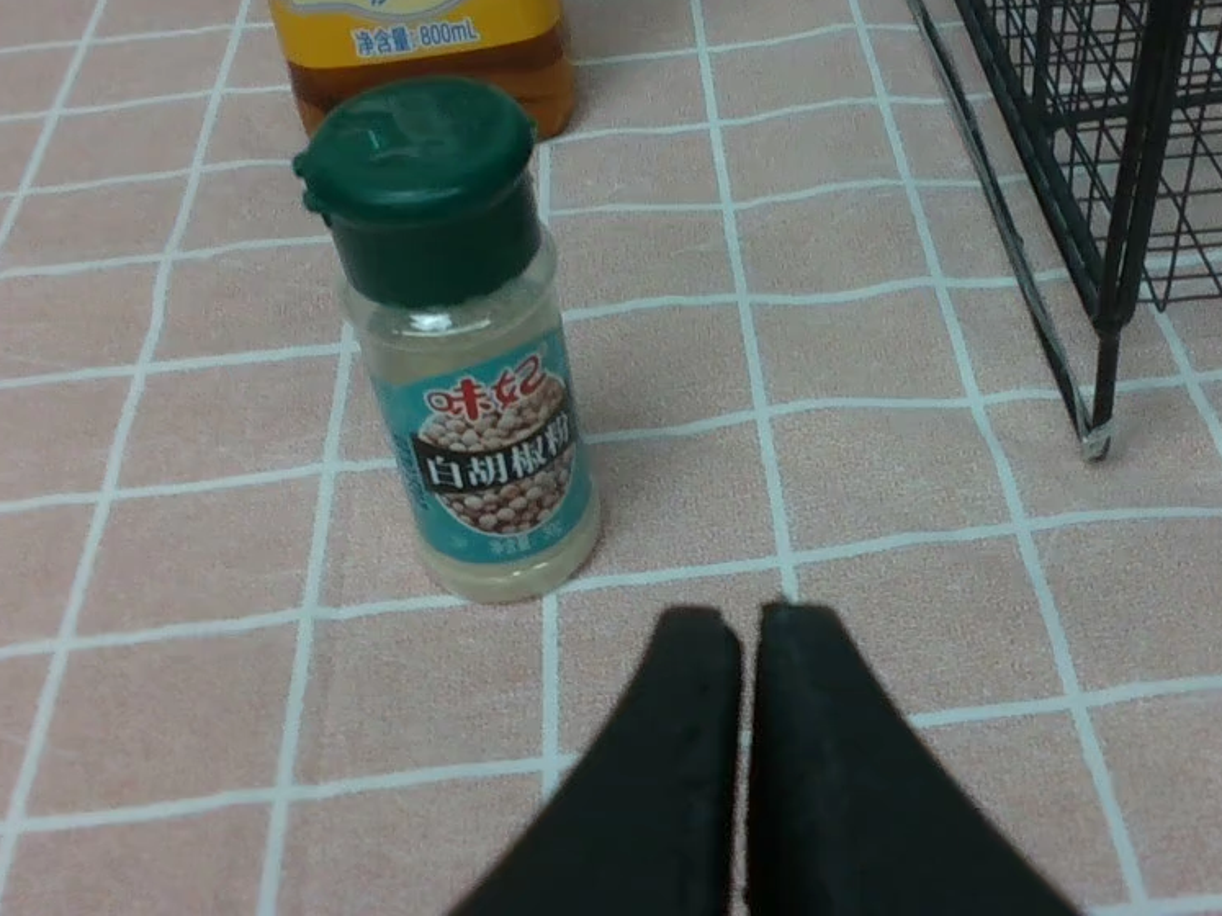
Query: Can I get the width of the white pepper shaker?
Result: 35 mm
